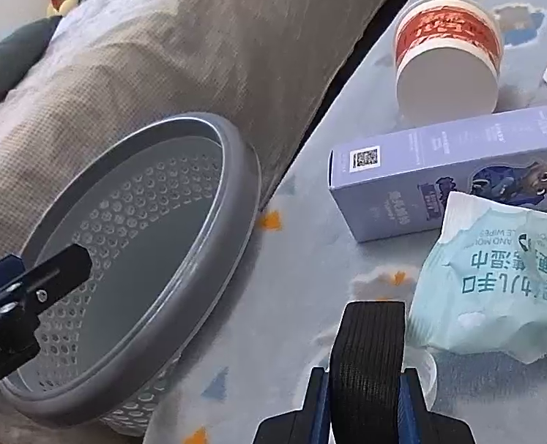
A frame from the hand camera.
Q: Checking: how far is the spot at 297,273 from my camera right now, in m? Use a full sentence.
A: From the lens, the spot at 297,273 is about 0.239 meters away.
Q: I want the one farther from the camera, the spot at 190,341 or the spot at 95,71. Use a full sentence.
A: Depth comparison of the spot at 190,341 and the spot at 95,71: the farther is the spot at 95,71.
Q: Which is further off, the spot at 143,250 or the spot at 407,199? Use a full sentence.
A: Ranking the spot at 143,250 and the spot at 407,199 by depth, the farther comes out as the spot at 143,250.
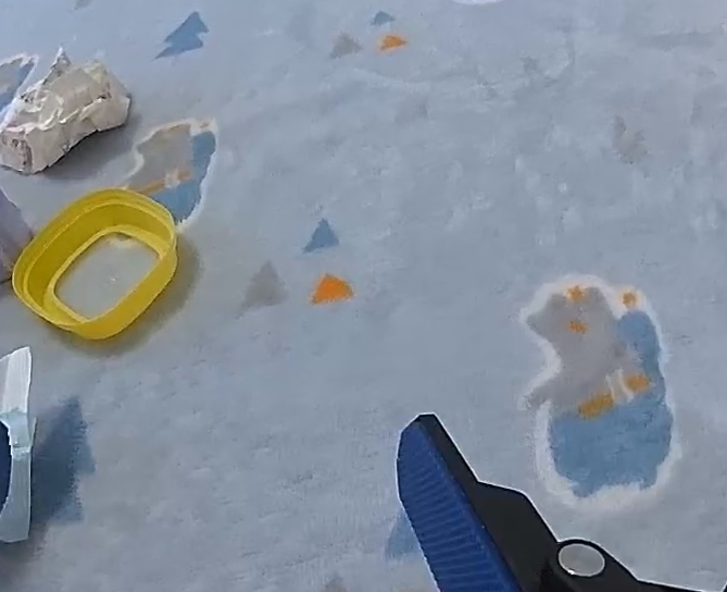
Q: Checking: how far is the spot at 524,28 from my camera right now, in m? Use a full sentence.
A: From the lens, the spot at 524,28 is about 0.350 meters away.
Q: I want the one farther from the camera, the spot at 692,337 or the spot at 693,540. Use a full sentence.
A: Depth comparison of the spot at 692,337 and the spot at 693,540: the farther is the spot at 692,337.
Q: Which is further off, the spot at 107,7 or the spot at 288,381? Use a full sentence.
A: Ranking the spot at 107,7 and the spot at 288,381 by depth, the farther comes out as the spot at 107,7.
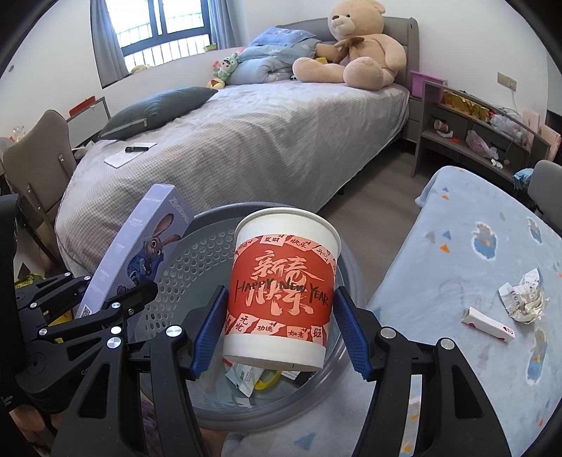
Q: Checking: how far is the spot at 99,235 from my camera right now, in m? Use a full sentence.
A: From the lens, the spot at 99,235 is about 0.313 meters away.
Q: I want the one farther from the camera, the spot at 208,252 or the spot at 262,161. Use a full sentence.
A: Depth comparison of the spot at 208,252 and the spot at 262,161: the farther is the spot at 262,161.
Q: Which is further off, the spot at 293,211 or the spot at 393,206? Use a full sentence.
A: Ranking the spot at 293,211 and the spot at 393,206 by depth, the farther comes out as the spot at 393,206.
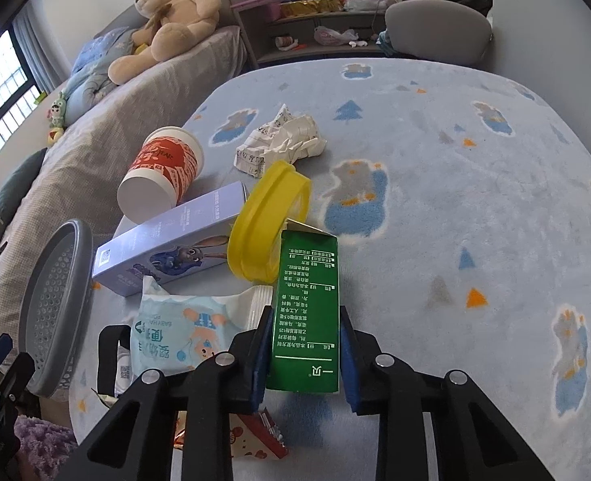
Q: Checking: how far is the spot at 321,446 from my camera right now, in m? Use a full sentence.
A: From the lens, the spot at 321,446 is about 0.101 meters away.
Q: I want the one farther from the camera, the spot at 401,167 or the spot at 315,347. Use a full sentence.
A: Depth comparison of the spot at 401,167 and the spot at 315,347: the farther is the spot at 401,167.
Q: Which is further off, the spot at 299,103 or the spot at 346,262? Use a full sentence.
A: Ranking the spot at 299,103 and the spot at 346,262 by depth, the farther comes out as the spot at 299,103.
